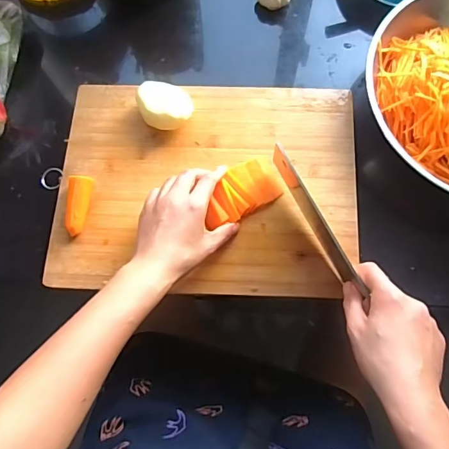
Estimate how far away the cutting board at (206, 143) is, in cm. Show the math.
Edge pixels: (59, 187), (357, 196)
True size ≈ 37.2 cm
Size in pixels = √((357 - 59)² + (196 - 187)²) = 298 px
Focal length ≈ 420 px
Depth = focal length × true size / size in pixels = 420 × 37.2 / 298 = 52.4 cm
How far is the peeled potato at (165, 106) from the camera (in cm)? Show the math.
Edge pixels: (137, 106), (193, 106)
True size ≈ 7.3 cm
Size in pixels = 193 - 137 = 56 px
Depth = focal length × true size / size in pixels = 420 × 7.3 / 56 = 54.8 cm
